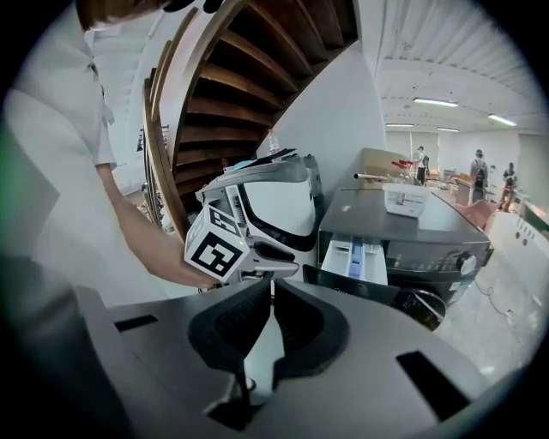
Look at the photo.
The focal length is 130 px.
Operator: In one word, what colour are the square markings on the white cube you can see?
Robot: Black
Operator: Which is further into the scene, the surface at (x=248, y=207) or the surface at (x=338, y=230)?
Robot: The surface at (x=248, y=207)
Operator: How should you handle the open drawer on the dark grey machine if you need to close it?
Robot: Push its front gently and straight inward until it is fully shut.
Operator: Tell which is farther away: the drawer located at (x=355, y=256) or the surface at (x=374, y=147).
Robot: The surface at (x=374, y=147)
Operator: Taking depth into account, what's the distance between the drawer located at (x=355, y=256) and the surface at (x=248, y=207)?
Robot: Approx. 19.6 inches
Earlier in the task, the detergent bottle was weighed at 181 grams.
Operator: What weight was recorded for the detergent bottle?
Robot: The detergent bottle weighed 181 grams.
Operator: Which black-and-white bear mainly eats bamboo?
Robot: The giant panda
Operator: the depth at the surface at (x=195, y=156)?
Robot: Approx. 46.5 inches
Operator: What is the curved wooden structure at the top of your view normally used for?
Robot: Walking between floors
